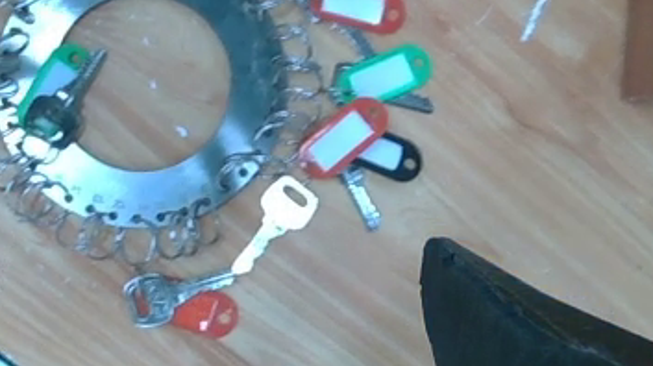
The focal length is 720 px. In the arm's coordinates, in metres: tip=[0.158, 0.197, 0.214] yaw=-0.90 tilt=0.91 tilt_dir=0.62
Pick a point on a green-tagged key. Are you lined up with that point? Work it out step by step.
Green-tagged key: at (402, 69)
Spot straight below the gripper: (193, 221)
Error right in the image: about 0.102 m
Error up in the image: about 0.074 m
Image right, in the arm's axes = (cos(yaw), sin(yaw)) = (cos(-0.90), sin(-0.90)) = (0.622, -0.783)
Image up, in the arm's axes = (-sin(yaw), cos(yaw)) = (0.783, 0.622)
Move = error right * image right + error up * image up = 0.102 * (0.622, -0.783) + 0.074 * (0.783, 0.622) = (0.121, -0.034) m
Target = tip + move = (0.158, 0.197) + (0.121, -0.034) = (0.279, 0.163) m
Length of the move = sqrt(0.121^2 + (-0.034)^2) = 0.126 m
Lined up (within 0.02 m)? 0.126 >= 0.02, so no
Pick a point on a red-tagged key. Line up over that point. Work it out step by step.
Red-tagged key: at (357, 124)
Spot straight below the gripper: (193, 221)
Error right in the image: about 0.078 m
Error up in the image: about 0.047 m
Image right, in the arm's axes = (cos(yaw), sin(yaw)) = (cos(-0.90), sin(-0.90)) = (0.622, -0.783)
Image up, in the arm's axes = (-sin(yaw), cos(yaw)) = (0.783, 0.622)
Move = error right * image right + error up * image up = 0.078 * (0.622, -0.783) + 0.047 * (0.783, 0.622) = (0.085, -0.032) m
Target = tip + move = (0.158, 0.197) + (0.085, -0.032) = (0.243, 0.165) m
Length of the move = sqrt(0.085^2 + (-0.032)^2) = 0.091 m
Lined up to begin with (within 0.02 m)? 0.091 >= 0.02, so no
